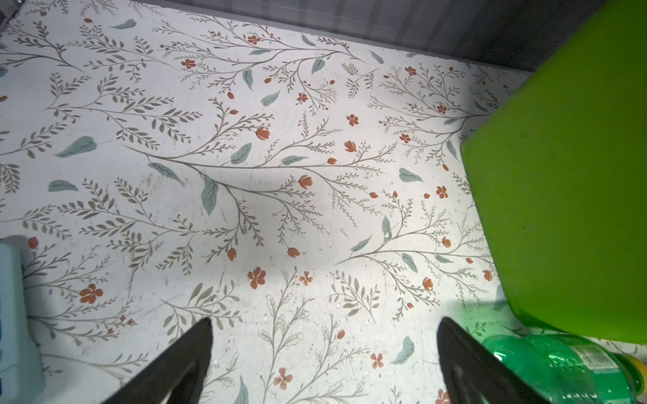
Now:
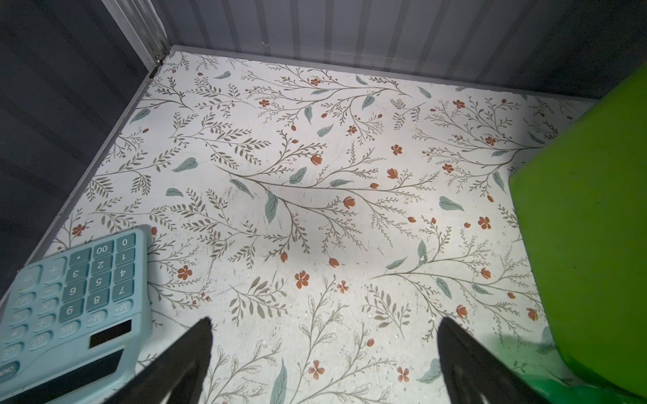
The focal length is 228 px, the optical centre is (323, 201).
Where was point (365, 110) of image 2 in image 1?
[315, 75]
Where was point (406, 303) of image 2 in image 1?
[374, 285]
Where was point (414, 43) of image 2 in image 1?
[363, 0]
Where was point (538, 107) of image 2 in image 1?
[480, 76]
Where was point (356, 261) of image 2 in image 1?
[318, 247]
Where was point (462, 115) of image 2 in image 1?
[415, 83]
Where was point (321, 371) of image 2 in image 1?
[289, 378]
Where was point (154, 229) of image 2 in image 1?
[33, 241]
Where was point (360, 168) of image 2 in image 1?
[314, 142]
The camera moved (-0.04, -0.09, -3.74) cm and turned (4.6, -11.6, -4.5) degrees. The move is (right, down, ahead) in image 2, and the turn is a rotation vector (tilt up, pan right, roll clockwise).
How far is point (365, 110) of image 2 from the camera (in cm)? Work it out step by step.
In image 1: (315, 75)
Lens distortion: small, but non-square pixels can throw off triangulation
Estimated depth ≈ 35.6 cm
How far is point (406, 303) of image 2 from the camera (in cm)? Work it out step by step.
In image 1: (374, 285)
Lens distortion: small, but non-square pixels can throw off triangulation
Estimated depth ≈ 24.3 cm
